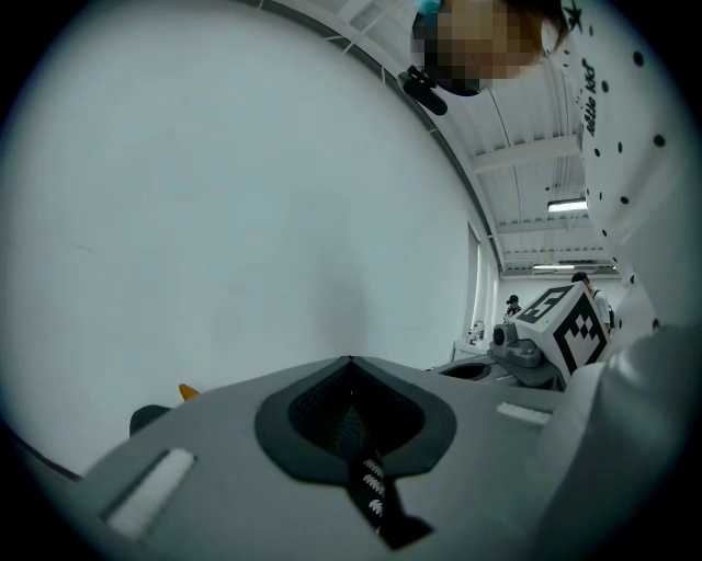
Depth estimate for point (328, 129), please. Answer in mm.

That's 538 millimetres.

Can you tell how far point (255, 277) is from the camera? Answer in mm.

Around 404 millimetres.

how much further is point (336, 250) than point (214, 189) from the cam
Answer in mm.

242 millimetres, approximately.

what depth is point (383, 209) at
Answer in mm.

Point (383, 209) sits about 728 millimetres away.

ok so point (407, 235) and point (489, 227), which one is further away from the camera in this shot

Point (489, 227) lies farther out.

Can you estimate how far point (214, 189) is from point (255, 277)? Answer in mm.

Close to 264 millimetres.

